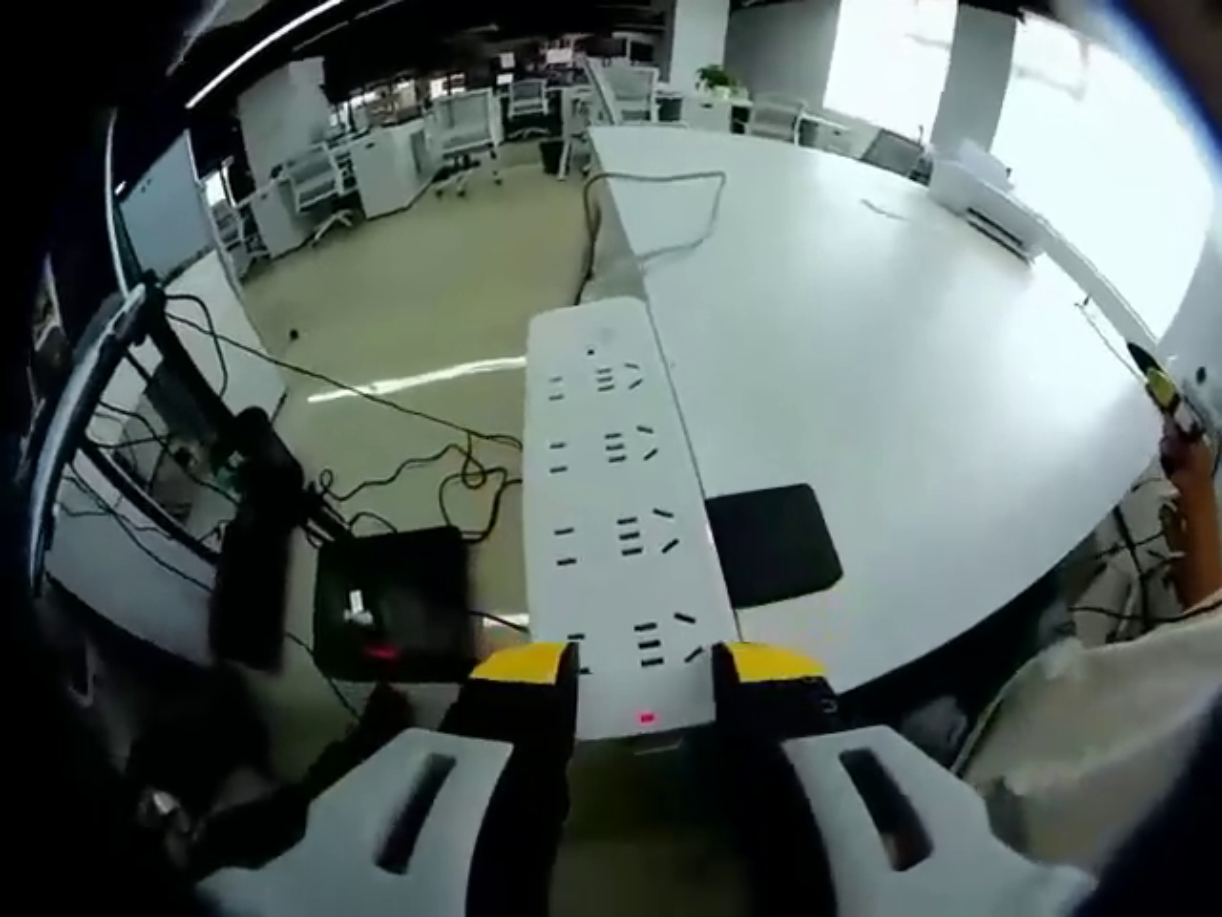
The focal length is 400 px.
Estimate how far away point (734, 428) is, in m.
0.199
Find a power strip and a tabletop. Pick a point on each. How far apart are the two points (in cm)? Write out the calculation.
Power strip: pixel (623, 512), depth ≈ 15.6 cm
Tabletop: pixel (917, 383), depth ≈ 23.4 cm
Gap across the image ≈ 21.9 cm
Depth gap = 23.4 - 15.6 = 7.8 cm
Distance = sqrt(gap across the image^2 + depth gap^2) = sqrt(21.9^2 + 7.8^2) = 23.2 cm
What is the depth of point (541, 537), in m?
0.152
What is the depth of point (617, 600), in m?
0.137
